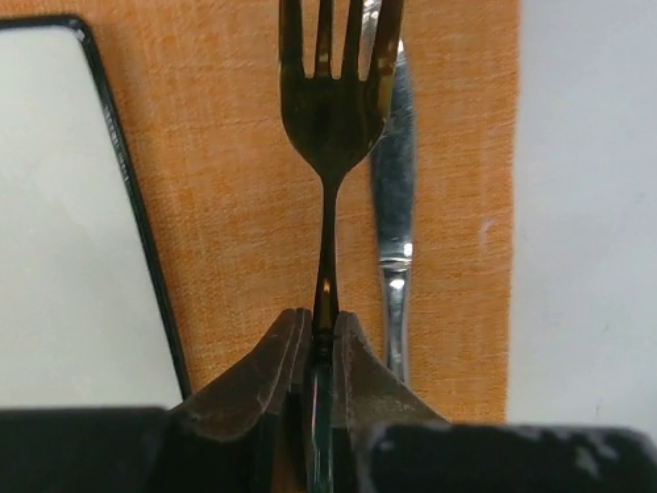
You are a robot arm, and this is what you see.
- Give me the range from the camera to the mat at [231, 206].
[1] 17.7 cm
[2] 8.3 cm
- 1
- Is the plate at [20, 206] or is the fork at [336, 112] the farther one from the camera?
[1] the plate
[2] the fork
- 1
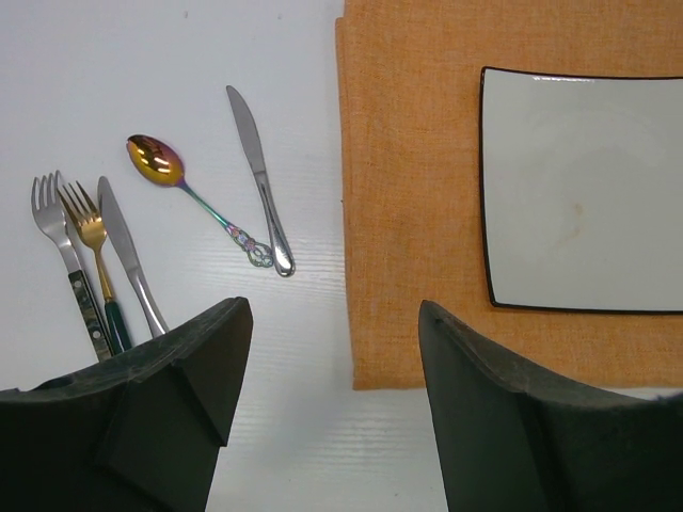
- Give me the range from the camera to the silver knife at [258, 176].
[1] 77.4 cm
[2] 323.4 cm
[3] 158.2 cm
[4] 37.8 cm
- 4
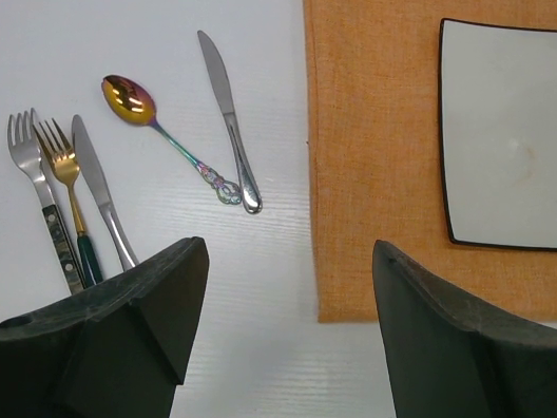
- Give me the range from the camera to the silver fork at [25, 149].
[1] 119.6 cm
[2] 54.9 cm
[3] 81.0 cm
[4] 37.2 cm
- 4
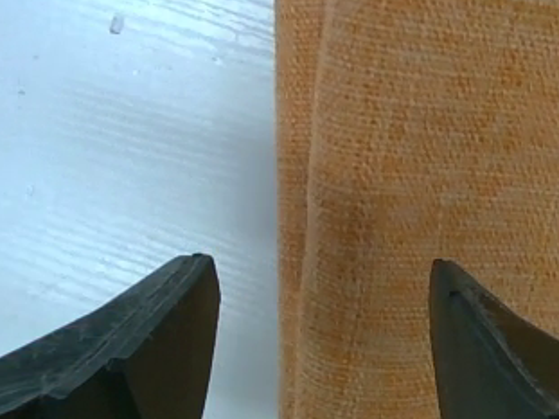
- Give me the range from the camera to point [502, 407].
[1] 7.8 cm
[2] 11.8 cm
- 1
